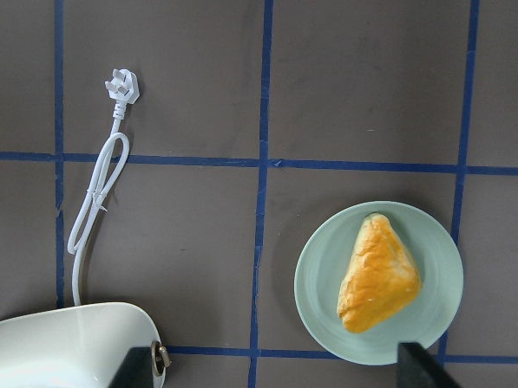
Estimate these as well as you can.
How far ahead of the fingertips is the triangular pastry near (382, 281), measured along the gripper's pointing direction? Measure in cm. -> Around 28.0cm forward.
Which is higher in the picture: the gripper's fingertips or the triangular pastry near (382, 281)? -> The triangular pastry near (382, 281) is higher in the picture.
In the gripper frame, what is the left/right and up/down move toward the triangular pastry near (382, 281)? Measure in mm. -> Move 142mm to the right and 50mm down.
